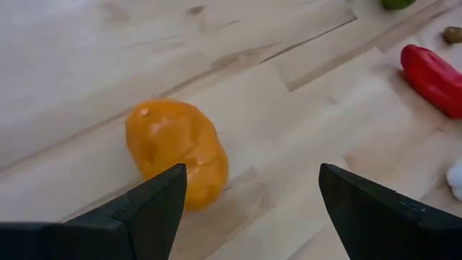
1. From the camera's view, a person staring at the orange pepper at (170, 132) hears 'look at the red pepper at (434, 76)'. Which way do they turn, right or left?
right
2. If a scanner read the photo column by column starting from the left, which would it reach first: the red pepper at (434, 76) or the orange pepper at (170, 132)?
the orange pepper
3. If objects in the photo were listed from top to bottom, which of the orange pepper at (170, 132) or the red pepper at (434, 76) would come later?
the orange pepper
